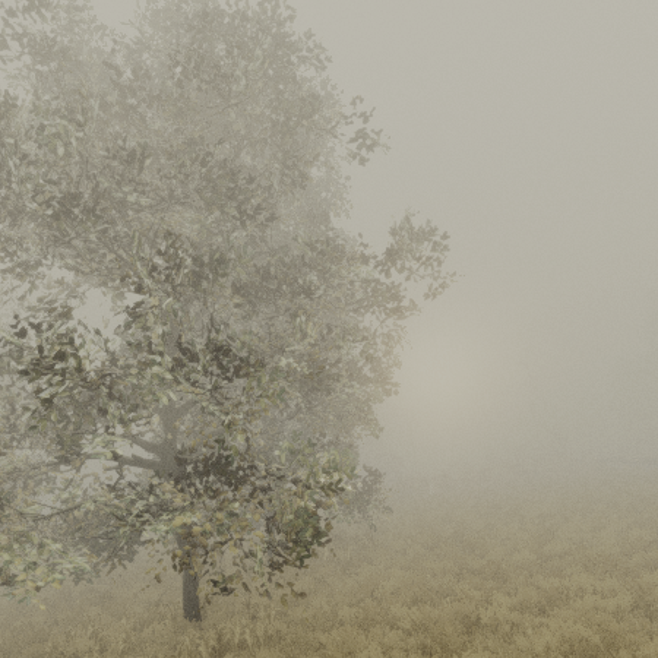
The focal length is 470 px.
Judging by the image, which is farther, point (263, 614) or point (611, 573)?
point (611, 573)

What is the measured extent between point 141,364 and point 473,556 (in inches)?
418

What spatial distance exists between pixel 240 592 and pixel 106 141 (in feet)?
41.3

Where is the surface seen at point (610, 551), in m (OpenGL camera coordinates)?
(7.38, -5.86, -12.67)

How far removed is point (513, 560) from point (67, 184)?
13935 mm

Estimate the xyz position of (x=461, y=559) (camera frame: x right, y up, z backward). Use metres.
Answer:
(3.60, -6.31, -13.06)

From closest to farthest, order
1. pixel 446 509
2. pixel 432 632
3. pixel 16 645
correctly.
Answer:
1. pixel 432 632
2. pixel 16 645
3. pixel 446 509

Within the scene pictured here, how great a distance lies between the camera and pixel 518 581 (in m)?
11.2

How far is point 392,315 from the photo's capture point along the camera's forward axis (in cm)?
1378

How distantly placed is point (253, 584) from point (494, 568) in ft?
21.8

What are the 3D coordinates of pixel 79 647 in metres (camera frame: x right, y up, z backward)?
(-5.07, -6.43, -9.35)

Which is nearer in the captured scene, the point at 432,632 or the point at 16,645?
the point at 432,632

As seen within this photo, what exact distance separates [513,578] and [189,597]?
7.69 meters

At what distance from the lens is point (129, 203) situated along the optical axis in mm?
8564

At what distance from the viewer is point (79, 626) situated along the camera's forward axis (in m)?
10.4

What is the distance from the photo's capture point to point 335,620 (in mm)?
10130

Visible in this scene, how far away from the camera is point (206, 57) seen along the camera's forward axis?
11.1m

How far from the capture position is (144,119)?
32.3ft

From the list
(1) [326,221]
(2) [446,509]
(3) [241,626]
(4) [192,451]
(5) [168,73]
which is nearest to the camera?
(4) [192,451]

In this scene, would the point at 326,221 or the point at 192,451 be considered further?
the point at 326,221

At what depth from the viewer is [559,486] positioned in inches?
1170

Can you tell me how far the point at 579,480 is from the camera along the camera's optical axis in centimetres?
3053
